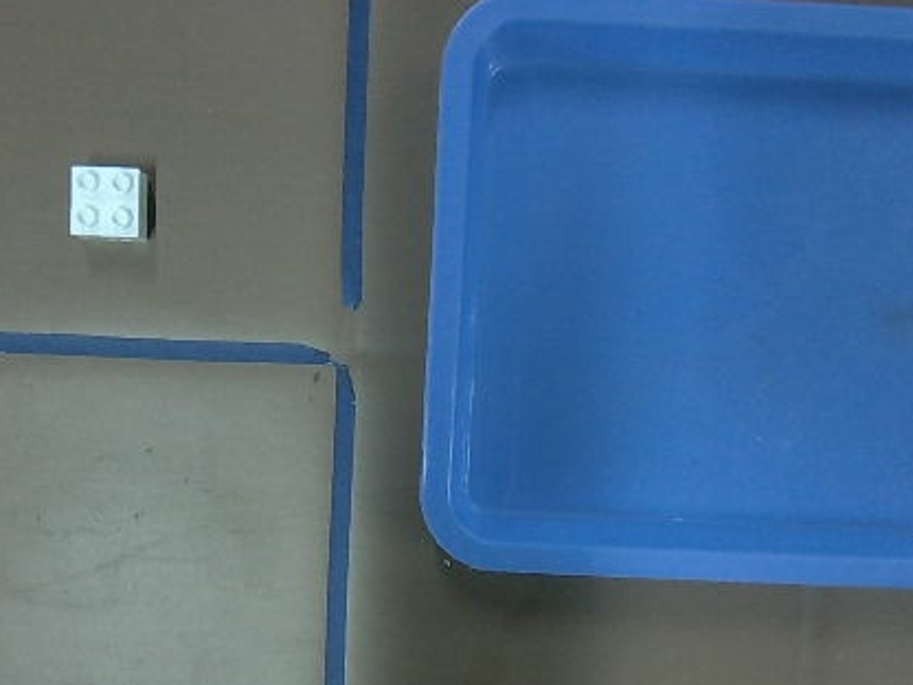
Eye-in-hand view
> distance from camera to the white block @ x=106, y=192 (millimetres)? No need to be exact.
476 mm
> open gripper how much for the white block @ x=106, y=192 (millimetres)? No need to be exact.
35 mm
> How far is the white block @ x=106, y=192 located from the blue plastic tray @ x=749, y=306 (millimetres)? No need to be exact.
315 mm
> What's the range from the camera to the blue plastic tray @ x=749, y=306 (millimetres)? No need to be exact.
501 mm
